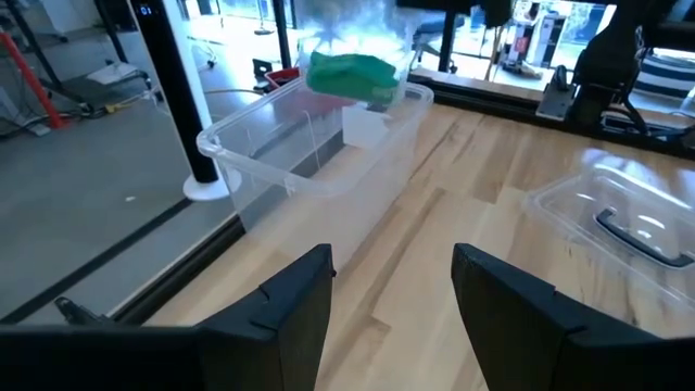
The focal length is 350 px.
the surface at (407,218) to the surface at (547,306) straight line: 43.3 cm
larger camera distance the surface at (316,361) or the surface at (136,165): the surface at (136,165)
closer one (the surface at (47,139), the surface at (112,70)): the surface at (47,139)
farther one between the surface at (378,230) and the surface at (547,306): the surface at (378,230)
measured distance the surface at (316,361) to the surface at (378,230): 39.8 cm
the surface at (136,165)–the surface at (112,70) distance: 169.4 cm
